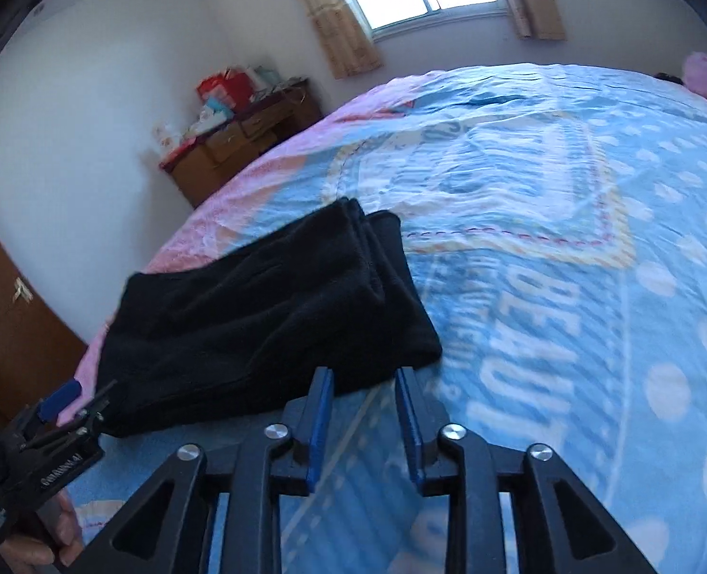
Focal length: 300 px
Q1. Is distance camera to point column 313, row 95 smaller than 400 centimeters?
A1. Yes.

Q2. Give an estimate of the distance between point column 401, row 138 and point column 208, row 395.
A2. 38.4 centimeters.

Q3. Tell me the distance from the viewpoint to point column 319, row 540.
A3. 9.4 centimeters.

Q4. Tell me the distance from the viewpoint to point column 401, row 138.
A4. 37.3 centimeters.

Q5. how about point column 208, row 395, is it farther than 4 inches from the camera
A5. Yes.

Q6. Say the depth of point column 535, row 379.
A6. 11.1 centimeters.

